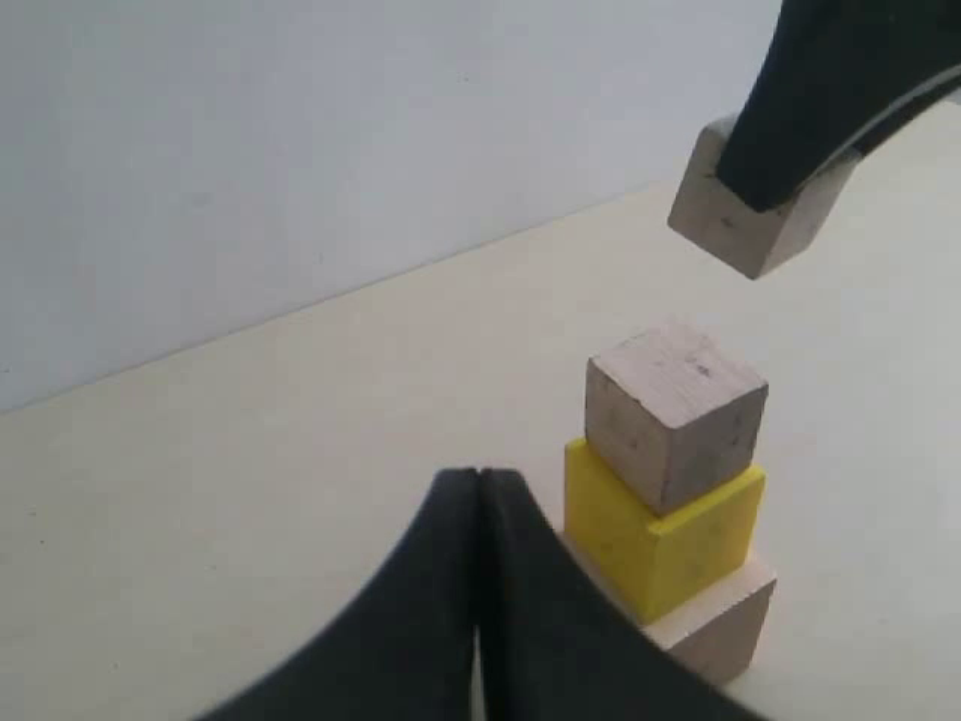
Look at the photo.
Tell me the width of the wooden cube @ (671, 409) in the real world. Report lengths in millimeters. about 72mm
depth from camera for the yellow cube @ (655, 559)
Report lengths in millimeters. about 300mm
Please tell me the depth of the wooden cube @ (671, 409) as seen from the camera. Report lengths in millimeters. about 276mm
